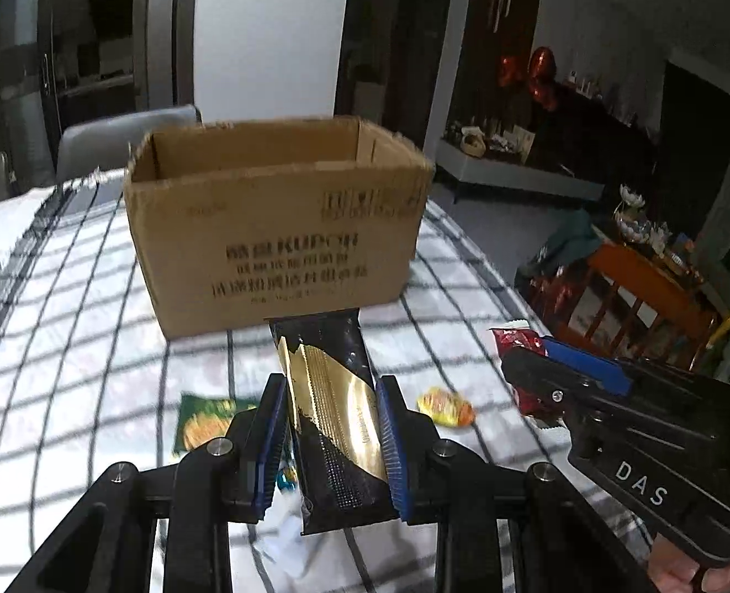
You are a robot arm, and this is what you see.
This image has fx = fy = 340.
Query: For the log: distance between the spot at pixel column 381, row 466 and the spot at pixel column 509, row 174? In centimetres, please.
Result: 264.5 cm
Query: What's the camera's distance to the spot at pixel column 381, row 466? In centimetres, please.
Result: 9.8 cm
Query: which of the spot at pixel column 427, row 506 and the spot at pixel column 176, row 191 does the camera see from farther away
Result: the spot at pixel column 176, row 191
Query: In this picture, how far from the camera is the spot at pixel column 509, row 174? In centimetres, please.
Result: 229.7 cm
